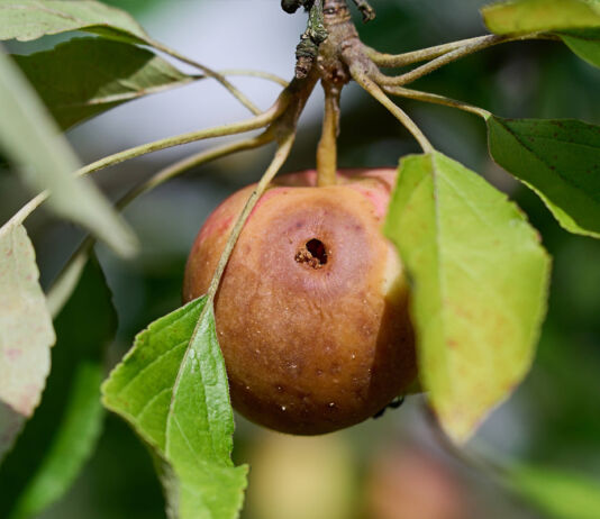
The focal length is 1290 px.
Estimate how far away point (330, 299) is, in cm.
26.3
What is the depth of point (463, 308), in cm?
23.1
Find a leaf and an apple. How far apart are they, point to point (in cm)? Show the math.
Leaf: at (467, 285), depth ≈ 23.3 cm
Apple: at (309, 302), depth ≈ 26.4 cm
Offset in the image plane ≈ 2.9 cm
Depth offset = 26.4 - 23.3 = 3.1 cm
Distance = sqrt(offset in the image plane^2 + depth offset^2) = sqrt(2.9^2 + 3.1^2) = 4.2 cm
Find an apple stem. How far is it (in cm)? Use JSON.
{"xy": [328, 137], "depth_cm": 29.6}
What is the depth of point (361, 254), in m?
0.267
